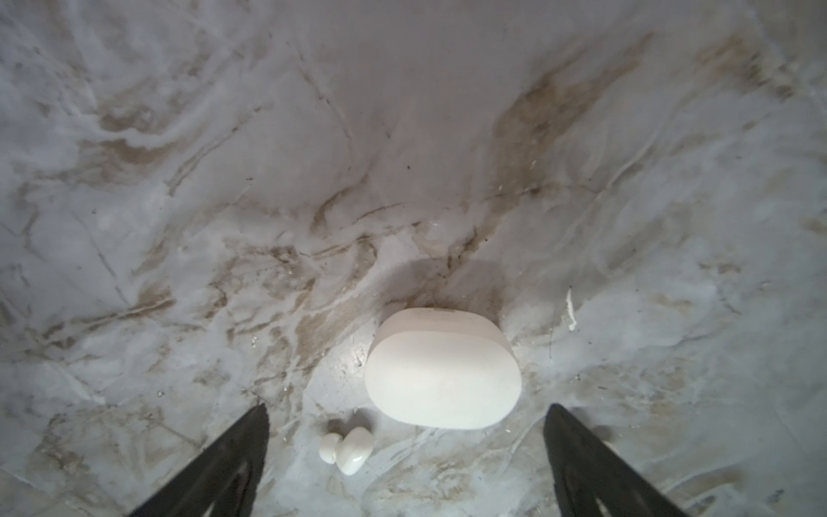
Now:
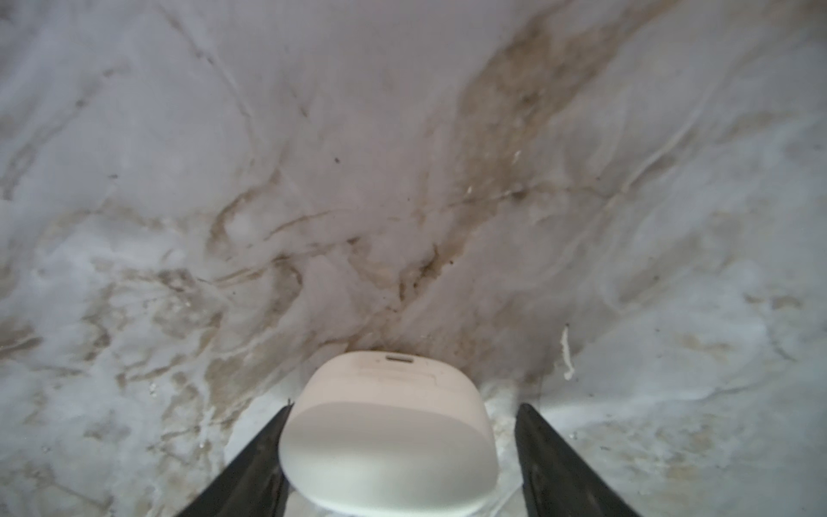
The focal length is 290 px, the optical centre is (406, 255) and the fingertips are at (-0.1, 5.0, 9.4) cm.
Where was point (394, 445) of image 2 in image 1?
[451, 363]
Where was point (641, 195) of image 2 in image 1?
[620, 191]
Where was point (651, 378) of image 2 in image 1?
[634, 329]
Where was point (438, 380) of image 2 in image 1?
[476, 321]
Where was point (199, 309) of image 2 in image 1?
[298, 276]
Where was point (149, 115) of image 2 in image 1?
[281, 137]
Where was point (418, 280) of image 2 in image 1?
[461, 253]
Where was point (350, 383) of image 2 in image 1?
[413, 322]
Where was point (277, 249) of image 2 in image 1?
[361, 230]
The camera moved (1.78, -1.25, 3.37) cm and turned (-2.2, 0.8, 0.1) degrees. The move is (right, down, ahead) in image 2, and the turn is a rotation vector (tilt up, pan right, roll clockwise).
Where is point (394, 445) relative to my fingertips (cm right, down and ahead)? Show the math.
Same point in image 1: (451, 363)
Lens distortion: small
With the camera's turn undone = (451, 363) rotated by (2.2, -0.8, -0.1) degrees = (446, 350)
Shift in y = 350 - 445 = -95 px
Pixels from centre = 350 - 255 = 95 px
Depth = (focal length * move down - pixels from centre * move ahead) / shift = (290 * (-1.25) - 95 * 3.37) / (-95) = (-362.5 - 320.15) / (-95) = -682.65 / (-95) = 7.2 cm
Right of the camera: about -0.3 cm
Down from the camera: about 4.4 cm
Offset = (right, down, depth) - fingertips = (-0.3, 4.4, 7.2) - (-0.1, 5.0, 9.4) = (-0.2, -0.6, -2.2) cm
Is that point where the fingertips would close? maybe
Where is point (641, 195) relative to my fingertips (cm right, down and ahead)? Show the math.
Same point in image 1: (620, 191)
Lens distortion: small
With the camera's turn undone = (620, 191) rotated by (2.2, -0.8, -0.1) degrees = (616, 180)
Shift in x = 616 - 641 = -25 px
Pixels from centre = 616 - 406 = 210 px
Depth = (focal length * move right - pixels from centre * move ahead) / shift = (290 * 1.78 - 210 * 3.37) / (-25) = (516.2 - 707.7) / (-25) = -191.5 / (-25) = 7.7 cm
Right of the camera = (x - centre x) * depth / focal length = (641 - 406) * 7.7 / 290 = 6.2 cm
Down from the camera = (y - centre y) * depth / focal length = (195 - 255) * 7.7 / 290 = -1.6 cm
Offset = (right, down, depth) - fingertips = (6.2, -1.6, 7.7) - (-0.1, 5.0, 9.4) = (6.3, -6.6, -1.7) cm
Is that point where the fingertips would close? no
